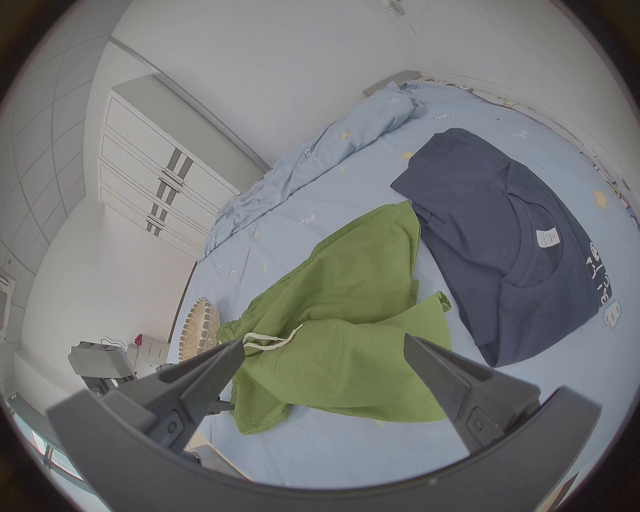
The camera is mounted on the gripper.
Q: Between the spot at pixel x=288, y=148 and the spot at pixel x=207, y=167, which is nearer the lens?
A: the spot at pixel x=207, y=167
Q: Estimate the camera's range to the spot at pixel x=261, y=356. A rough figure will do.
A: 29 cm
Q: Is the spot at pixel x=380, y=390 in front of the spot at pixel x=264, y=395, as seen from the camera? (Y/N)
A: Y
Q: Please report the distance between the lens and the spot at pixel x=209, y=168. A rough figure will do.
A: 111 cm
